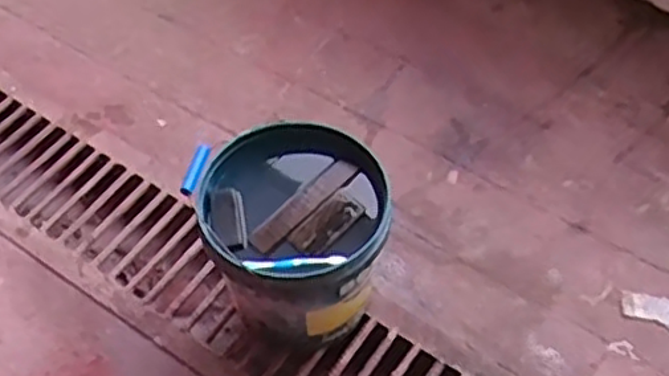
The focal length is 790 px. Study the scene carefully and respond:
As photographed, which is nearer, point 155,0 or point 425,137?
point 425,137

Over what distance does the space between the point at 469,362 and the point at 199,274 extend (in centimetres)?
59.1

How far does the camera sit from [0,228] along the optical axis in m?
1.672

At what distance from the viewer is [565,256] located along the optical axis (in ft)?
5.291

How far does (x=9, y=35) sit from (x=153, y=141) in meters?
0.614

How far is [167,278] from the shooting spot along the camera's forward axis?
1.634m

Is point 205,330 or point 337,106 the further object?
point 337,106

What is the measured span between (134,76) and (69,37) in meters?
0.250

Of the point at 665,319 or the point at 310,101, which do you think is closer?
the point at 665,319

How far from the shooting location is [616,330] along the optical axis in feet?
4.901

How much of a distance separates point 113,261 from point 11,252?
0.733 ft

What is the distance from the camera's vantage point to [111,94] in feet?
6.463

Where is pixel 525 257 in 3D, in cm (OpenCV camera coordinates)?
(38.8, 14.3, 162.2)

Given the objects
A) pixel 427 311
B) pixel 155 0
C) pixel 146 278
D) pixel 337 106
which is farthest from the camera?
pixel 155 0

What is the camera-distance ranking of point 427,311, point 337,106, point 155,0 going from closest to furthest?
point 427,311 < point 337,106 < point 155,0

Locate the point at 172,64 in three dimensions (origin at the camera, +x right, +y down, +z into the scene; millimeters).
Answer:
(-423, -323, 2052)

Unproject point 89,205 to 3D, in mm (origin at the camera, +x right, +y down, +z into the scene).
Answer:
(-580, 42, 1835)

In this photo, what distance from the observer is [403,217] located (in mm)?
1683

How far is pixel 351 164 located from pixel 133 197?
0.633 m

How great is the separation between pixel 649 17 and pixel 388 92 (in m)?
0.783

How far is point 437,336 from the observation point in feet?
4.860

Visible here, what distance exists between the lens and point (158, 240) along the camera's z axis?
1741 mm

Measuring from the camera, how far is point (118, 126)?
1.886 m
